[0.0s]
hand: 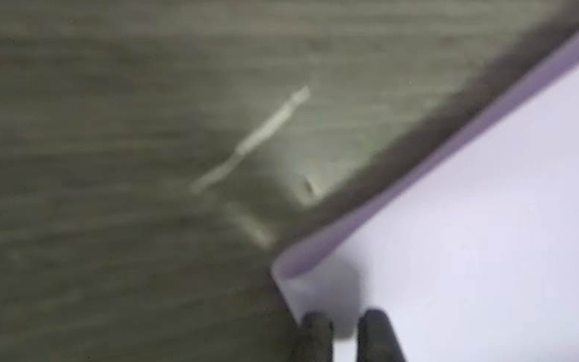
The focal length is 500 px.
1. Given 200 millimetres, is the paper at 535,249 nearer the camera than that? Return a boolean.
True
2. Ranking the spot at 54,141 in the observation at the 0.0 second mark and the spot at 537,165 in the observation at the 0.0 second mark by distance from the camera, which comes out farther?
It would be the spot at 537,165 in the observation at the 0.0 second mark.
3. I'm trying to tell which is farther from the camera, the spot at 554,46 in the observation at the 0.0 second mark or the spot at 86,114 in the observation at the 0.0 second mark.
I think the spot at 554,46 in the observation at the 0.0 second mark.
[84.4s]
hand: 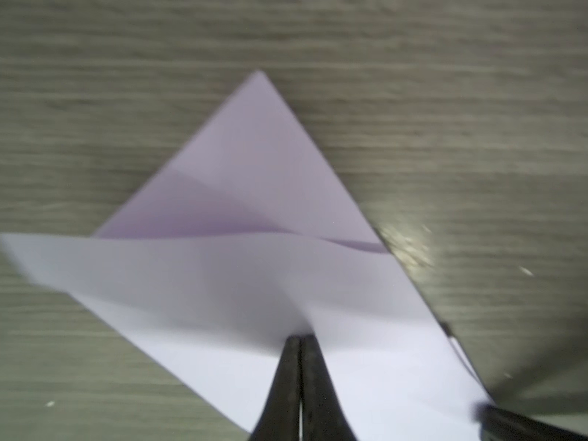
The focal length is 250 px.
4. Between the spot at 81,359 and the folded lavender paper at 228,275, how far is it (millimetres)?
Approximately 77 millimetres.
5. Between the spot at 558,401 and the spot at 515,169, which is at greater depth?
The spot at 558,401 lies farther out.
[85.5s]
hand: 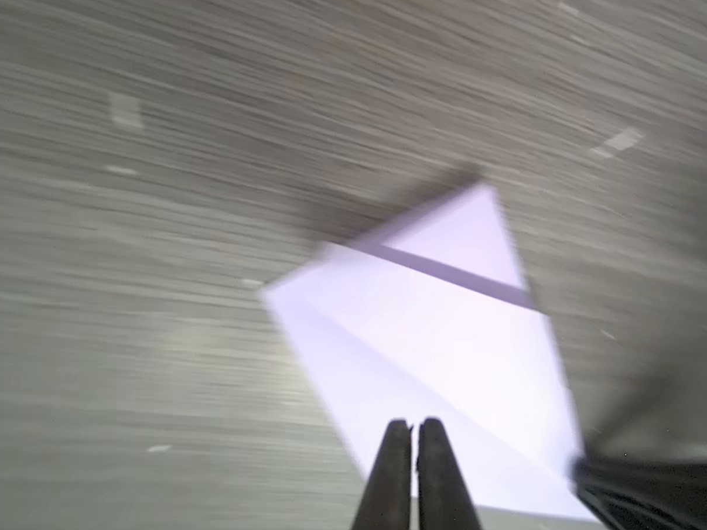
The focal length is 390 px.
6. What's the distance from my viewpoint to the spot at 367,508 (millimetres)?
Around 71 millimetres.
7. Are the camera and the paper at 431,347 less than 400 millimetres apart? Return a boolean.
True
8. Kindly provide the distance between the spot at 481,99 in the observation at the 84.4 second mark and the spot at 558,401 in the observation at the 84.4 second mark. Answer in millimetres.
About 132 millimetres, straight-line.
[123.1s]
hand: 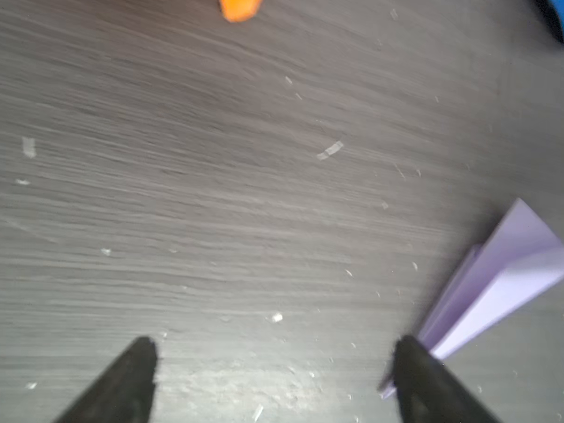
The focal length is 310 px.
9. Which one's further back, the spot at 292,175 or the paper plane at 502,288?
The paper plane at 502,288, it's more distant.
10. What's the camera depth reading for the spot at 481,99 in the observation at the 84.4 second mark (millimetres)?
I'd say 61 millimetres.
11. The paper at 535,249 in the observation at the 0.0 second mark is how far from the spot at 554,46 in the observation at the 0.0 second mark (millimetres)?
It comes to 47 millimetres.
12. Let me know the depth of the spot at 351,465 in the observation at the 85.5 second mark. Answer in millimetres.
About 187 millimetres.
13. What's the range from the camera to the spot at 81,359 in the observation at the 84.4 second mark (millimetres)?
About 103 millimetres from the camera.
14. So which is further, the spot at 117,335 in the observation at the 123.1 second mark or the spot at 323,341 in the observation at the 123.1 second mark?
The spot at 323,341 in the observation at the 123.1 second mark, by depth.
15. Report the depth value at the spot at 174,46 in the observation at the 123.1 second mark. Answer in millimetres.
Roughly 189 millimetres.
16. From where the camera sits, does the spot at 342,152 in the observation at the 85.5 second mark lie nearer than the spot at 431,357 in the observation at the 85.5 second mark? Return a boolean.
True
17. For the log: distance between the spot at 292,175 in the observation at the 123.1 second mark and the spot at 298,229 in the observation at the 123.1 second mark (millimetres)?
Roughly 36 millimetres.
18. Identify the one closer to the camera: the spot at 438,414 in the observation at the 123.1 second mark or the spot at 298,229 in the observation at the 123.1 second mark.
I'd say the spot at 438,414 in the observation at the 123.1 second mark.
